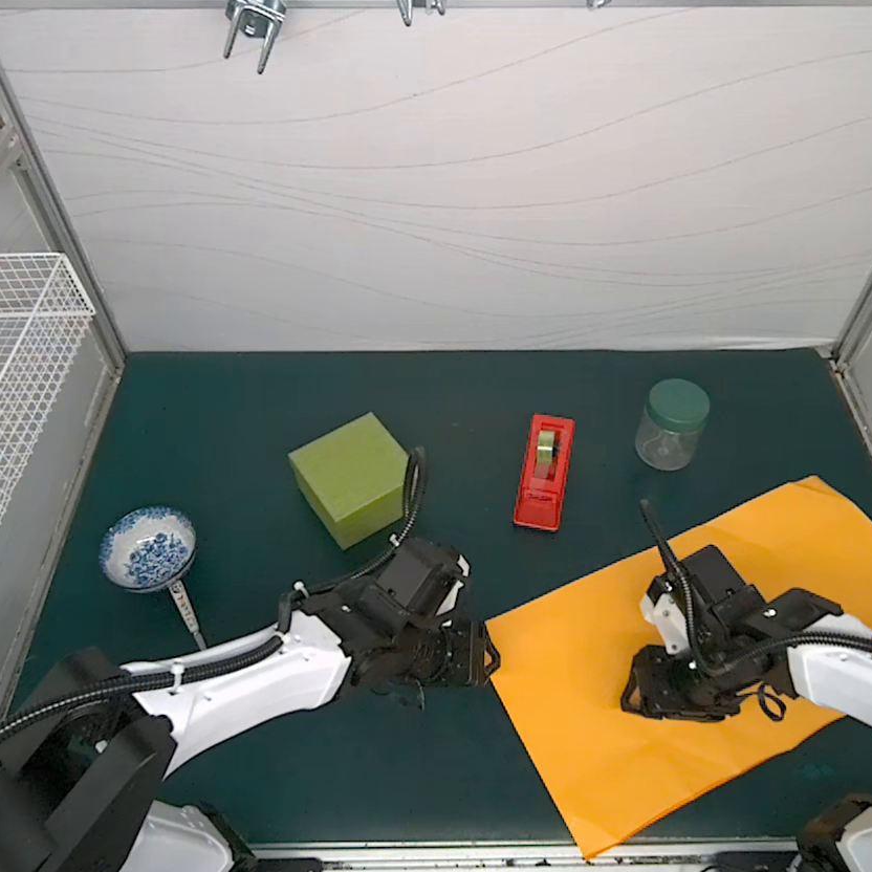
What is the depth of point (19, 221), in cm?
101.2
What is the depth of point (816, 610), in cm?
63.0
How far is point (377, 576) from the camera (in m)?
0.693
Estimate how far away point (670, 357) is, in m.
1.261
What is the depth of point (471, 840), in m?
0.800
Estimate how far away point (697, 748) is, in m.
0.852
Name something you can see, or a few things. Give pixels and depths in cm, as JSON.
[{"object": "red tape dispenser", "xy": [542, 501], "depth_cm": 98.8}, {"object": "blue white ceramic spoon", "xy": [145, 549], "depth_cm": 99.8}, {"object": "glass jar green lid", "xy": [672, 416], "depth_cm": 103.5}]
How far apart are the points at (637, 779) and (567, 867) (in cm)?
11.9
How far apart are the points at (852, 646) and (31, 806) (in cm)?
55.5
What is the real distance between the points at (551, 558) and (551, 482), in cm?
10.0
